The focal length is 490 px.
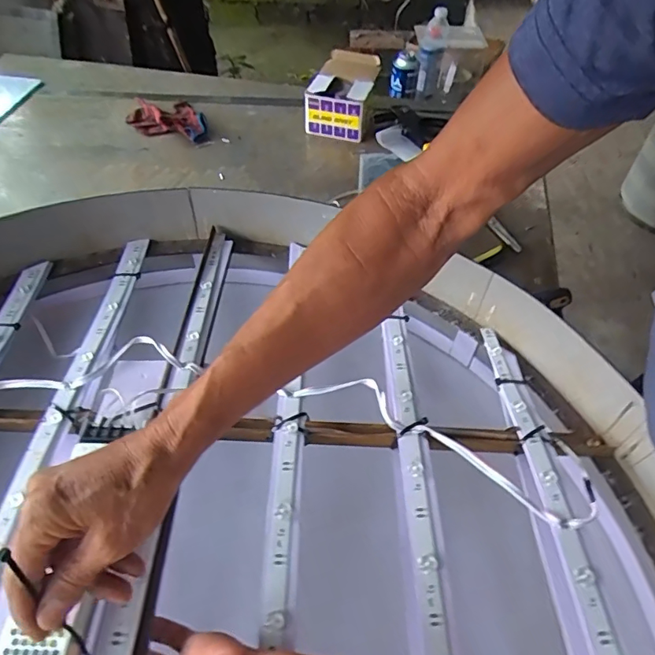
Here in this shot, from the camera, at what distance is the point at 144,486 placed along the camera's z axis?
0.30 m

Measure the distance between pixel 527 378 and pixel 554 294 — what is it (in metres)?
0.20

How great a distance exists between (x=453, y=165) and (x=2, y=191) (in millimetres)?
821

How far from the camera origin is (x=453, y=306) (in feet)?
1.90

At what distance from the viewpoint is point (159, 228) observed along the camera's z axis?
2.074 feet

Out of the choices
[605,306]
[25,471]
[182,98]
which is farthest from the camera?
[605,306]

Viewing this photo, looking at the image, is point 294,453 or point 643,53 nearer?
point 643,53

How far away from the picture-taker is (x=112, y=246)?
2.097ft

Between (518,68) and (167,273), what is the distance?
54.1 centimetres

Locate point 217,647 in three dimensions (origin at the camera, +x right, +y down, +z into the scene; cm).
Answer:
(-7.0, 20.4, 31.5)

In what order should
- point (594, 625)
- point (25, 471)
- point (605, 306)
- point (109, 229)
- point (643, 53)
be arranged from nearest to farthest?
point (643, 53) → point (594, 625) → point (25, 471) → point (109, 229) → point (605, 306)

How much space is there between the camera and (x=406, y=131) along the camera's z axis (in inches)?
37.98

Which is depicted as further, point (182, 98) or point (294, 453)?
point (182, 98)

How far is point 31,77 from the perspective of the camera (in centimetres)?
108.2

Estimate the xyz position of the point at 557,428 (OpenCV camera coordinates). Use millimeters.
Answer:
(227, 100, 488)

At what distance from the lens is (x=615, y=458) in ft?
1.51

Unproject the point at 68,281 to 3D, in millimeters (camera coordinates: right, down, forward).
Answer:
(-337, -60, 644)

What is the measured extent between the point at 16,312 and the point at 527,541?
61.7 centimetres

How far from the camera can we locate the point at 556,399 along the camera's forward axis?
0.51 metres

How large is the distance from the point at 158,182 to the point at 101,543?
0.75 m

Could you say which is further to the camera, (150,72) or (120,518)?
(150,72)

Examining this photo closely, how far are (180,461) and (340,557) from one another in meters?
0.30

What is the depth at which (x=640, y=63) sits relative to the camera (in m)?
0.23
